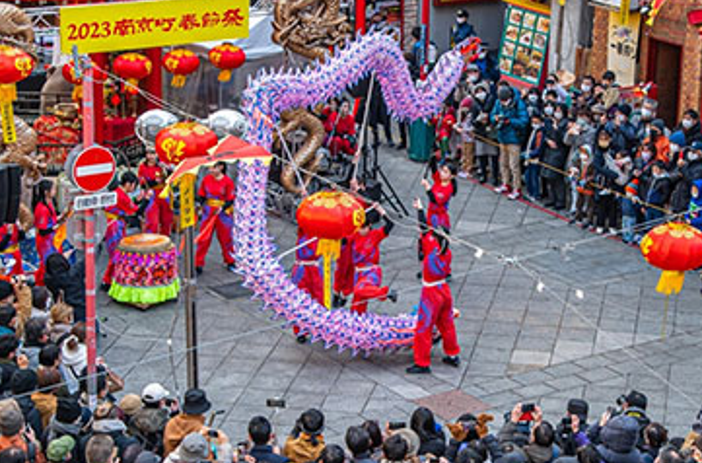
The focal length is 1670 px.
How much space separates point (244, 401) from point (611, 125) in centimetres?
733

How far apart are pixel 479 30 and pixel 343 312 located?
13315 millimetres

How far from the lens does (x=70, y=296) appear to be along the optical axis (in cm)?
1855

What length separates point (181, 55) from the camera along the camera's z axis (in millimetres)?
22977

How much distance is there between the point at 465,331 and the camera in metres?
19.6

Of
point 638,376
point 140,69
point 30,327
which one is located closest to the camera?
point 30,327

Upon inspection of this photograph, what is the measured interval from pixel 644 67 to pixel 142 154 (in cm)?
794

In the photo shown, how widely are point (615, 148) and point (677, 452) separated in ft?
33.3

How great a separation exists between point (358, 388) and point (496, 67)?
1081 cm

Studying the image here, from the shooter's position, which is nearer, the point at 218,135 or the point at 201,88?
the point at 218,135

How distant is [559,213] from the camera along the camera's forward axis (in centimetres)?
2352

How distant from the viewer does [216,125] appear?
15.4 metres

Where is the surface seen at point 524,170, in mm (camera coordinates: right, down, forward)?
(2508, -887, 24160)

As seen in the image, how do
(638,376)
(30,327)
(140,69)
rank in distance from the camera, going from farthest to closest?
1. (140,69)
2. (638,376)
3. (30,327)

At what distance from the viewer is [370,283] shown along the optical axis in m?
19.1

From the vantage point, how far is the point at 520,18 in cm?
2790

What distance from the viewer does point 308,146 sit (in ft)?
69.7

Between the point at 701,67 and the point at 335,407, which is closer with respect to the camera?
the point at 335,407

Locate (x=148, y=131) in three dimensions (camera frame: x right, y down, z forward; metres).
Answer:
(-1.85, -0.92, 15.54)

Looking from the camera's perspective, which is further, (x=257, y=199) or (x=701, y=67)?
(x=701, y=67)

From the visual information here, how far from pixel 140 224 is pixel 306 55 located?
3.44 m

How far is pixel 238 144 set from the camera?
1527cm

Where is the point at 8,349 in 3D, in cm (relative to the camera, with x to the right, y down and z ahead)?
(-289, 99, 1448)
